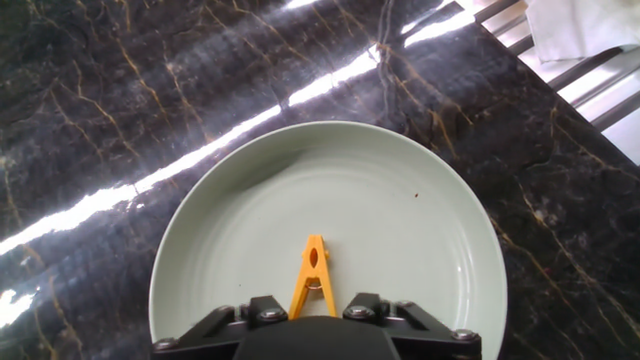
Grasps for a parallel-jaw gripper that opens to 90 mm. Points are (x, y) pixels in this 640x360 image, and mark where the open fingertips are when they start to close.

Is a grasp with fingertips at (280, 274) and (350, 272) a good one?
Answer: Yes

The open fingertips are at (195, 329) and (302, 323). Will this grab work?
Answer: No

